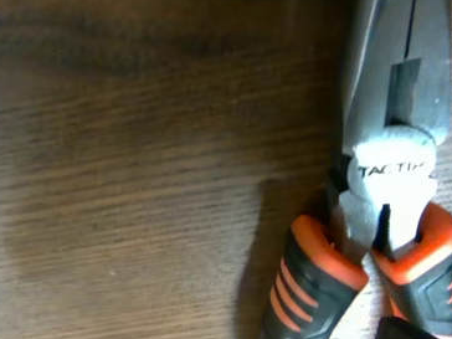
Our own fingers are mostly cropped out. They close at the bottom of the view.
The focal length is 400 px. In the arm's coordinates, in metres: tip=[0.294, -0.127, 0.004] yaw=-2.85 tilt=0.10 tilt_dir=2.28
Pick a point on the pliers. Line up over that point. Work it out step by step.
Pliers: pixel (386, 231)
Where the gripper would land: (175, 292)
Gap right in the image ≈ 0.042 m
Gap up in the image ≈ 0.029 m
Image right, in the arm's axes = (cos(yaw), sin(yaw)) = (cos(-2.85), sin(-2.85)) = (-0.958, -0.287)
Image up, in the arm's axes = (-sin(yaw), cos(yaw)) = (0.287, -0.958)
Move = gap right × image right + gap up × image up = 0.042 × (-0.958, -0.287) + 0.029 × (0.287, -0.958) = (-0.032, -0.040) m
New position = tip + move = (0.294, -0.127) + (-0.032, -0.040) = (0.262, -0.167) m
Length of the move = √((-0.032)² + (-0.040)²) = 0.051 m
Lined up before the move (within 0.02 m)? 0.051 ≥ 0.02, so no
